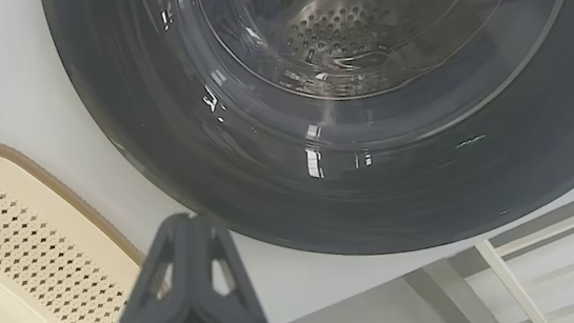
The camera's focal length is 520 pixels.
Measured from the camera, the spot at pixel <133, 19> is 40.9 centimeters away.
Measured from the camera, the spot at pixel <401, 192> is 46.5 centimeters away.
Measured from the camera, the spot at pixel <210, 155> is 45.8 centimeters away.
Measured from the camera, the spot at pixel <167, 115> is 44.4 centimeters away.
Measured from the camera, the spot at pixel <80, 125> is 49.9 centimeters away.
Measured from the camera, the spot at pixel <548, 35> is 40.8 centimeters away.
